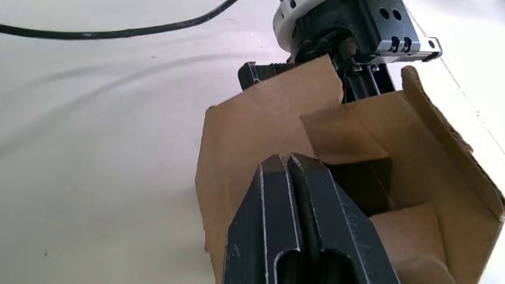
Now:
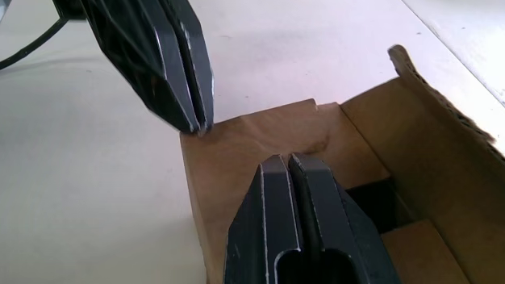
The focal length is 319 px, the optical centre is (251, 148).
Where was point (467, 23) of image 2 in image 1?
[456, 33]
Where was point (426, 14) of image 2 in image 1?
[420, 20]
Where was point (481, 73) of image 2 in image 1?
[461, 83]
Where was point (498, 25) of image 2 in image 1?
[483, 38]
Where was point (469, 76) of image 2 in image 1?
[450, 84]
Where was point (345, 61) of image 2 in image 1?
hidden
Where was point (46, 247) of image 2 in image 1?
[55, 207]
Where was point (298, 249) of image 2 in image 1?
on the gripper
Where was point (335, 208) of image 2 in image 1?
on the gripper
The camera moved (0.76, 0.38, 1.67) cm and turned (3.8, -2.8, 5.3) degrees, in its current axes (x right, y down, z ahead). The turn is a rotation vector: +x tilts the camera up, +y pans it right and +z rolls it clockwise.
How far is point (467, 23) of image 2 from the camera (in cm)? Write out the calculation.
Match in image 1: (456, 33)
Lens distortion: small
Corrected for the turn = (456, 33) rotated by (-3.8, 2.8, -5.3) degrees = (463, 34)
Disparity in y = 34 - 23 = 11 px
Pixels from centre = 34 - 148 = -114 px
Depth = (focal length * move down - pixels from centre * move ahead) / disparity = (319 * 0.38 - (-114) * 1.67) / 11 = (121.22 - (-190.38)) / 11 = 311.6 / 11 = 28.3 cm
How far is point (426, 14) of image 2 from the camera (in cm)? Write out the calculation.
Match in image 1: (420, 20)
Lens distortion: small
Corrected for the turn = (420, 20) rotated by (-3.8, 2.8, -5.3) degrees = (424, 25)
Disparity in y = 25 - 14 = 11 px
Pixels from centre = 25 - 148 = -123 px
Depth = (focal length * move down - pixels from centre * move ahead) / disparity = (319 * 0.38 - (-123) * 1.67) / 11 = (121.22 - (-205.41)) / 11 = 326.63 / 11 = 29.7 cm
